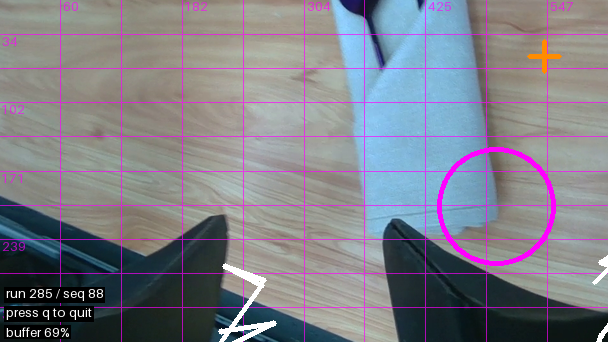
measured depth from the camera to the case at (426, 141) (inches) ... 10.9
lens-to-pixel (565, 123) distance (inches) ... 10.1
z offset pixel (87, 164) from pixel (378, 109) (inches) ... 7.3
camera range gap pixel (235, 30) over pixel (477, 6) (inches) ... 3.6
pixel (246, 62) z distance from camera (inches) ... 14.4
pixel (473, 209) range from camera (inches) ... 10.4
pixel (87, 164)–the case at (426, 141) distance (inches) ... 15.1
